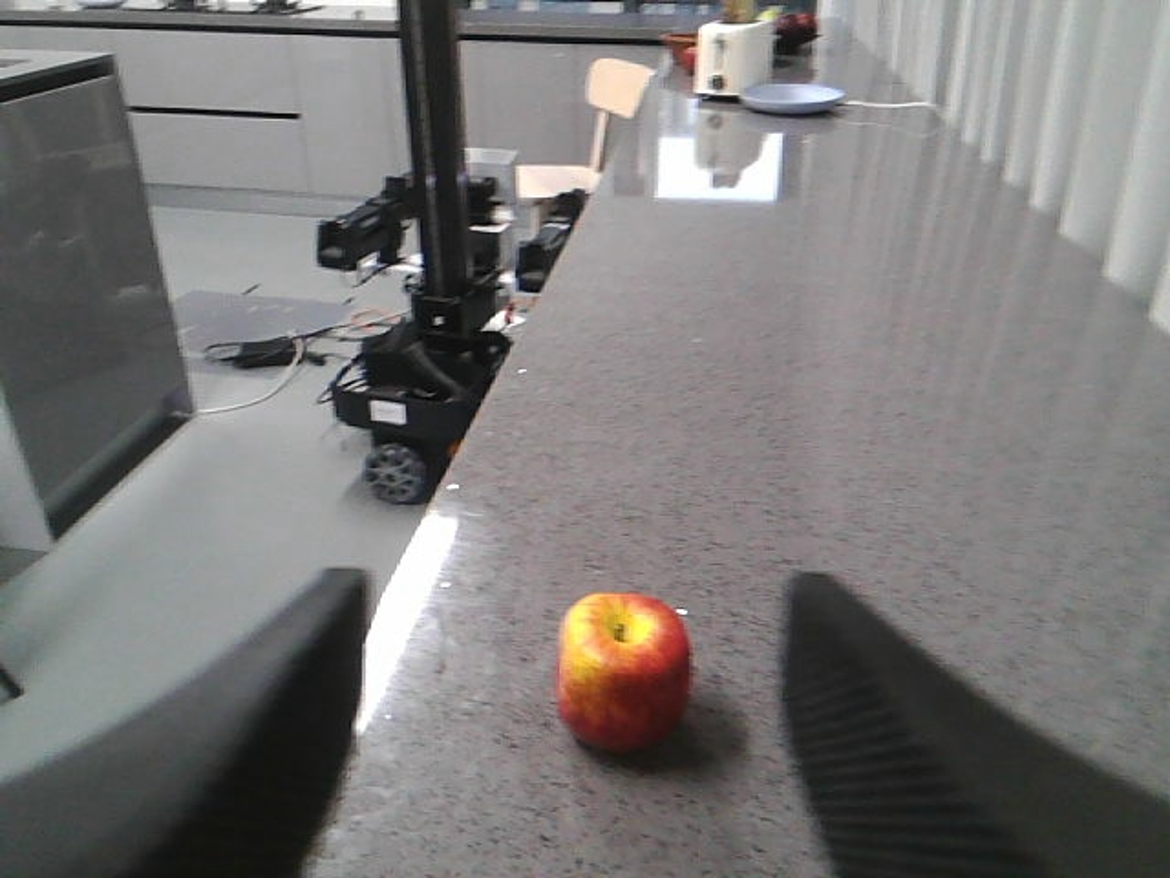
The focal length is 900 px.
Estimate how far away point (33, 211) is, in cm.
187.9
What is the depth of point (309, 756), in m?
0.099
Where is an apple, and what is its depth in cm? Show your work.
Pixel: (624, 663)
Edges: (623, 593), (623, 752)
Apparent size = 752 - 593 = 159 px
Actual size ~ 7.6 cm
Depth = focal length * actual size / apparent size = 900 * 7.6 / 159 = 43.0 cm
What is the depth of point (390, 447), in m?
2.124
